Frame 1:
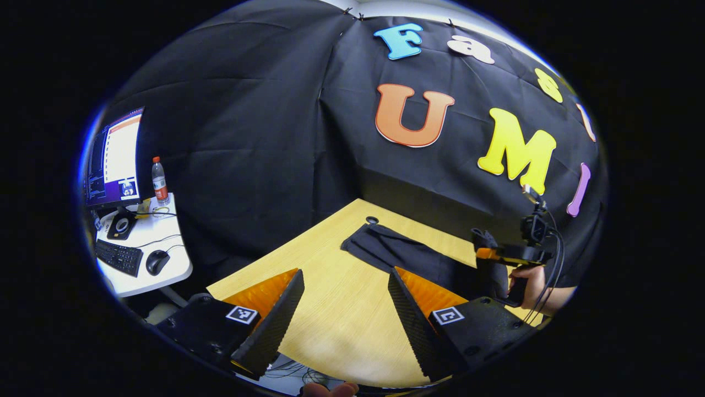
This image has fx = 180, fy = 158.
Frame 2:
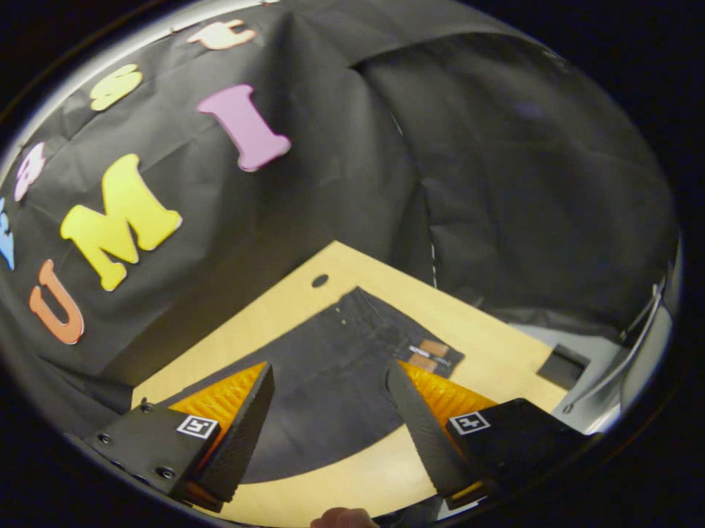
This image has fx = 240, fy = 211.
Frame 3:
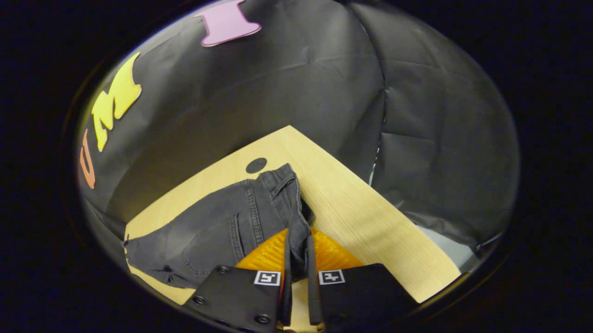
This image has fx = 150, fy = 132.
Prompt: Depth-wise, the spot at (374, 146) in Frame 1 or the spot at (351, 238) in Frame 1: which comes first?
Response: the spot at (351, 238) in Frame 1

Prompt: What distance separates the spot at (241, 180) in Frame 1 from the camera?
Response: about 62 centimetres

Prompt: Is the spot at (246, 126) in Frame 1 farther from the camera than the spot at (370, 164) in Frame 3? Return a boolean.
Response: false

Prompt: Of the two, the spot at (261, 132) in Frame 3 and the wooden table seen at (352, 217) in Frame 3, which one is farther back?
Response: the spot at (261, 132) in Frame 3

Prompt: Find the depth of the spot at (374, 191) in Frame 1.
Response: about 77 centimetres

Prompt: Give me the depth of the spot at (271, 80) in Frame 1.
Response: about 49 centimetres

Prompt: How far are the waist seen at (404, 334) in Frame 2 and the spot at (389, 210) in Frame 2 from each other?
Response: about 52 centimetres

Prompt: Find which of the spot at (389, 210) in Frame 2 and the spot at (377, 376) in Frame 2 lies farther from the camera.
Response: the spot at (389, 210) in Frame 2

